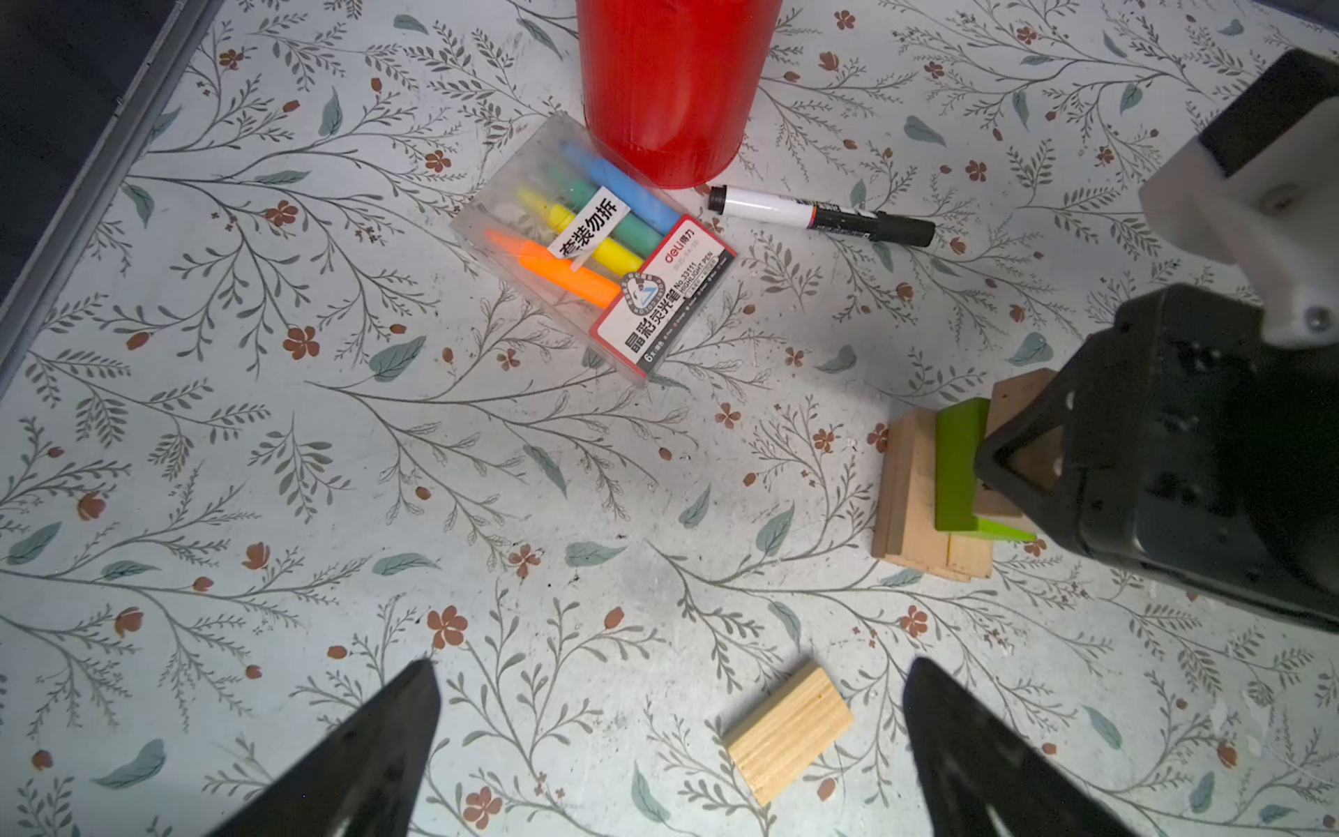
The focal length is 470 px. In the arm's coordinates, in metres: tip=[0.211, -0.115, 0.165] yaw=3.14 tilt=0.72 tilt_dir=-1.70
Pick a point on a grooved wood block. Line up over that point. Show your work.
Grooved wood block: pixel (792, 727)
Spot straight below the gripper: (633, 603)
Offset right in the picture ≈ 0.077 m
Offset up in the picture ≈ -0.054 m
Picture right, in the arm's axes = (cos(yaw), sin(yaw)) = (cos(3.14), sin(3.14)) = (-1.000, 0.002)
Picture up, in the arm's axes = (-sin(yaw), cos(yaw)) = (-0.002, -1.000)
Move = offset right × picture right + offset up × picture up = 0.077 × (-1.000, 0.002) + (-0.054) × (-0.002, -1.000) = (-0.077, 0.054) m
Target = tip + move = (0.211, -0.115) + (-0.077, 0.054) = (0.134, -0.061) m
Distance to move = √((-0.077)² + 0.054²) = 0.094 m
Already lined up (within 0.02 m)? 0.094 ≥ 0.02, so no
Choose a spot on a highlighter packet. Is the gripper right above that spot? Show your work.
Highlighter packet: pixel (569, 224)
Spot straight below the gripper: (633, 603)
Offset right in the picture ≈ -0.039 m
Offset up in the picture ≈ 0.194 m
Picture right, in the arm's axes = (cos(yaw), sin(yaw)) = (cos(3.14), sin(3.14)) = (-1.000, 0.002)
Picture up, in the arm's axes = (-sin(yaw), cos(yaw)) = (-0.002, -1.000)
Move = offset right × picture right + offset up × picture up = -0.039 × (-1.000, 0.002) + 0.194 × (-0.002, -1.000) = (0.039, -0.194) m
Target = tip + move = (0.211, -0.115) + (0.039, -0.194) = (0.250, -0.309) m
Distance to move = √(0.039² + (-0.194)²) = 0.198 m
Lined up (within 0.02 m)? 0.198 ≥ 0.02, so no
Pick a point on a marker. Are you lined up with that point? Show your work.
Marker: pixel (736, 201)
Spot straight below the gripper: (633, 603)
Offset right in the picture ≈ 0.061 m
Offset up in the picture ≈ 0.218 m
Picture right, in the arm's axes = (cos(yaw), sin(yaw)) = (cos(3.14), sin(3.14)) = (-1.000, 0.002)
Picture up, in the arm's axes = (-sin(yaw), cos(yaw)) = (-0.002, -1.000)
Move = offset right × picture right + offset up × picture up = 0.061 × (-1.000, 0.002) + 0.218 × (-0.002, -1.000) = (-0.061, -0.218) m
Target = tip + move = (0.211, -0.115) + (-0.061, -0.218) = (0.150, -0.333) m
Distance to move = √((-0.061)² + (-0.218)²) = 0.226 m
Lined up (within 0.02 m)? 0.226 ≥ 0.02, so no
